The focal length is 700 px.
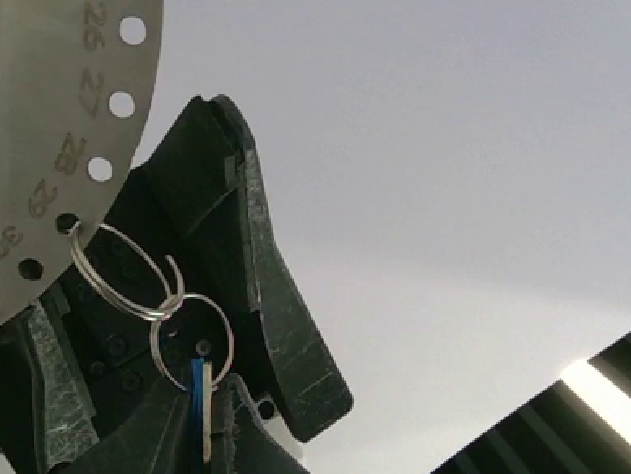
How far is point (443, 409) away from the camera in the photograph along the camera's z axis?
0.97m

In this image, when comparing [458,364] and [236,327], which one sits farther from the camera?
[458,364]

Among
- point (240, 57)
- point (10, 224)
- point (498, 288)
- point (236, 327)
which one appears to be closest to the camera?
point (10, 224)

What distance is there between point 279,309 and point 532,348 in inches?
33.06

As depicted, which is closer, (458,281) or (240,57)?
(240,57)

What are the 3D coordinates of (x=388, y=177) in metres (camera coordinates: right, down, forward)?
(0.083, -0.068, 0.858)

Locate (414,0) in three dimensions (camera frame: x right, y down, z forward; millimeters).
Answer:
(104, -256, 811)

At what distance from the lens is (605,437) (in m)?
2.40

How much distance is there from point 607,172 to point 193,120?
85.3cm

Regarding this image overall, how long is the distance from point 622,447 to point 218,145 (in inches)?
98.60

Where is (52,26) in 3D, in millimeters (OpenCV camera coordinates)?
(-50, -40, 132)

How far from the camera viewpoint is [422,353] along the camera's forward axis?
3.070 feet

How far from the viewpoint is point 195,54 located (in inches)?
30.52

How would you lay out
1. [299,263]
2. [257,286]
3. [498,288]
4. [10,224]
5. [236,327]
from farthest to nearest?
[498,288] → [299,263] → [236,327] → [257,286] → [10,224]

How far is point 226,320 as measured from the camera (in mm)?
200

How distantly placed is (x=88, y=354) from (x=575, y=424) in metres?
2.60

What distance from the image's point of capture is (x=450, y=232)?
2.936 feet

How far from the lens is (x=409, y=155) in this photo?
2.811ft

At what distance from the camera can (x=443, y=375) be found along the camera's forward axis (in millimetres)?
952

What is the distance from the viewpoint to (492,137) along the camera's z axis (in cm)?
87.3

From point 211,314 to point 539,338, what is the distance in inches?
32.94

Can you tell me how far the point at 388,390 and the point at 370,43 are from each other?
1.437 ft
